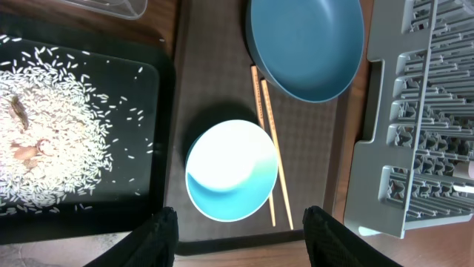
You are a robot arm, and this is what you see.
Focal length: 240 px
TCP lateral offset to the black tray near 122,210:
left 13.1 centimeters
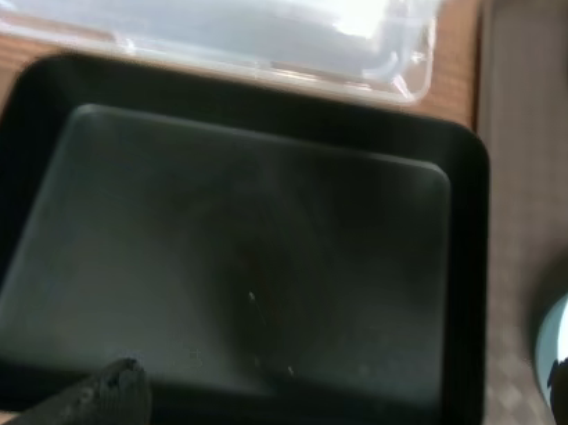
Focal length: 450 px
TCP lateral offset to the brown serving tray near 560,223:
right 14.6 centimeters
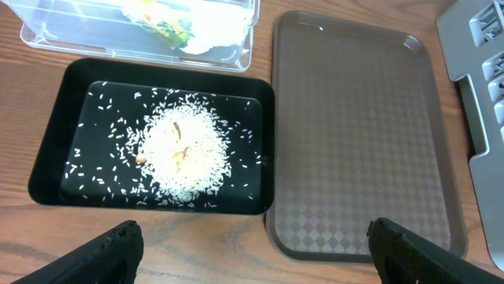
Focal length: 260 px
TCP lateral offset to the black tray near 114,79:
left 19.8 centimeters
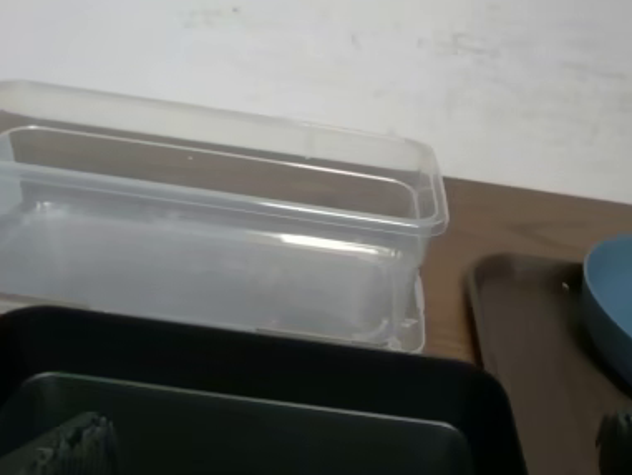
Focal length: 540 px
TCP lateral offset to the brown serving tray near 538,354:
right 12.8 centimeters
